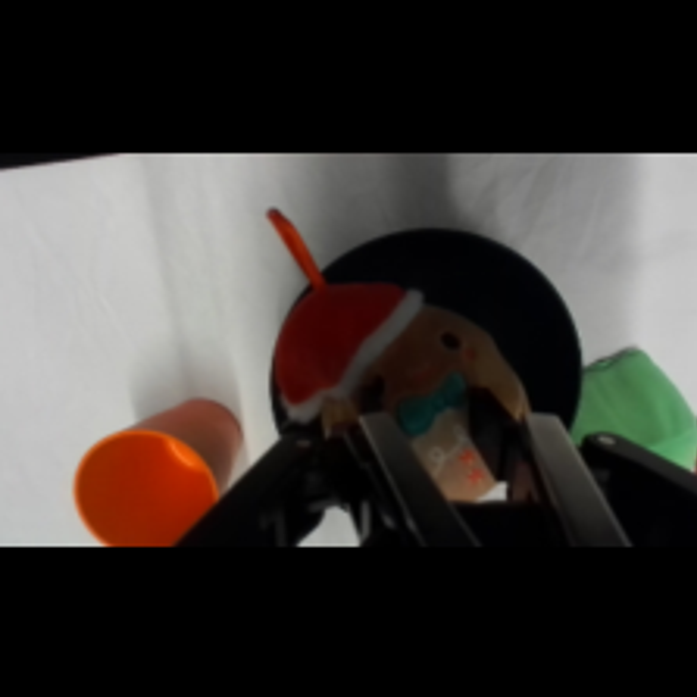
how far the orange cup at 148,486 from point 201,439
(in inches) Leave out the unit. 2.7
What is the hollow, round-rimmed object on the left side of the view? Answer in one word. Cup
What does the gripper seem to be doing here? It seems to be picking up or placing a soft toy at a round black dish or pan.
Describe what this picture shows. A gripper holds a gingerbread plush in a red and white hat over a round black dish or pan, with an orange cup and a green cloth-like item nearby on a white cloth.
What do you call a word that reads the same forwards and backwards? A palindrome
